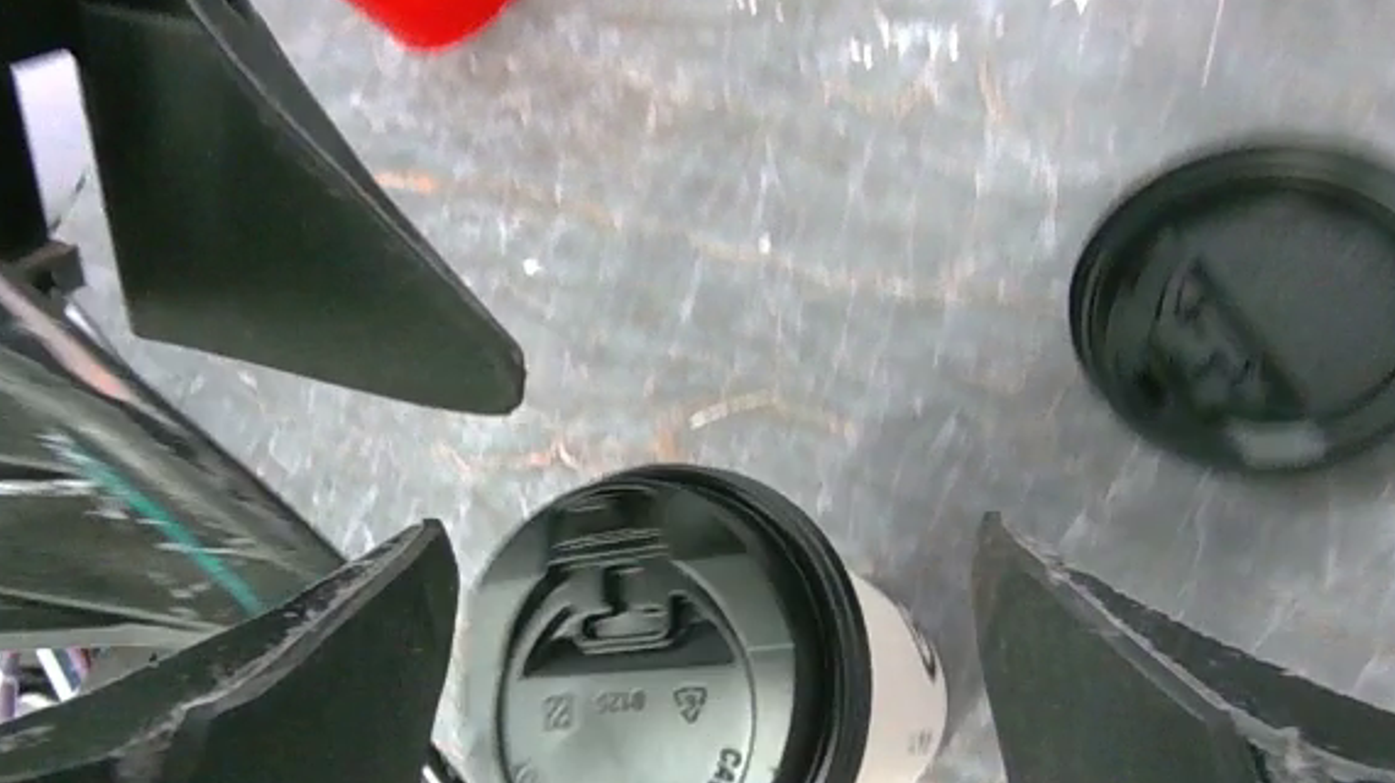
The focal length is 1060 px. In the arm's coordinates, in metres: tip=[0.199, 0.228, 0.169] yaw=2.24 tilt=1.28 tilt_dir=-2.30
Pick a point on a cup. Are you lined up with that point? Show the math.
Cup: pixel (708, 698)
Going straight down, the gripper lands at: (874, 612)
Error right in the image: about -0.027 m
Error up in the image: about -0.016 m
Image right, in the arm's axes = (cos(yaw), sin(yaw)) = (cos(2.24), sin(2.24)) = (-0.620, 0.784)
Image up, in the arm's axes = (-sin(yaw), cos(yaw)) = (-0.784, -0.620)
Move = error right * image right + error up * image up = -0.027 * (-0.620, 0.784) + (-0.016) * (-0.784, -0.620) = (0.029, -0.011) m
New position = tip + move = (0.199, 0.228) + (0.029, -0.011) = (0.228, 0.217) m
Length of the move = sqrt(0.029^2 + (-0.011)^2) = 0.031 m
Lined up (within 0.02 m)? 0.031 >= 0.02, so no
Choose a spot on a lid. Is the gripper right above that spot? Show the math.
Lid: pixel (1278, 287)
Going straight down, the gripper lands at: (874, 612)
Error right in the image: about 0.078 m
Error up in the image: about 0.092 m
Image right, in the arm's axes = (cos(yaw), sin(yaw)) = (cos(2.24), sin(2.24)) = (-0.620, 0.784)
Image up, in the arm's axes = (-sin(yaw), cos(yaw)) = (-0.784, -0.620)
Move = error right * image right + error up * image up = 0.078 * (-0.620, 0.784) + 0.092 * (-0.784, -0.620) = (-0.120, 0.004) m
New position = tip + move = (0.199, 0.228) + (-0.120, 0.004) = (0.079, 0.232) m
Length of the move = sqrt((-0.120)^2 + 0.004^2) = 0.120 m
Lined up (within 0.02 m)? 0.120 >= 0.02, so no
